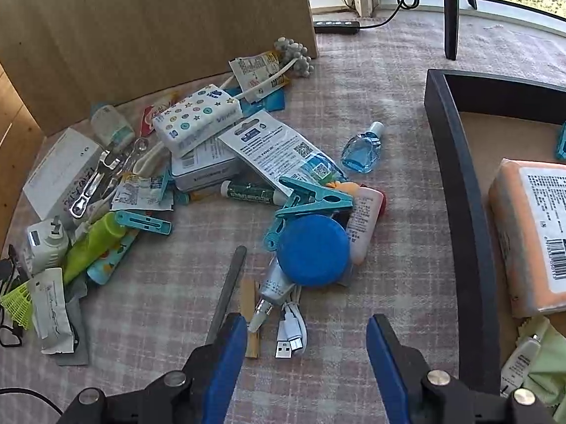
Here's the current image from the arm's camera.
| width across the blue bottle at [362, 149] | 3.0 cm |
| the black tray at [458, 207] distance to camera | 20.4 cm |
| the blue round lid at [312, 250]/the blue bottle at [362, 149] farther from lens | the blue bottle |
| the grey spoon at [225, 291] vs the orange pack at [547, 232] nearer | the orange pack |
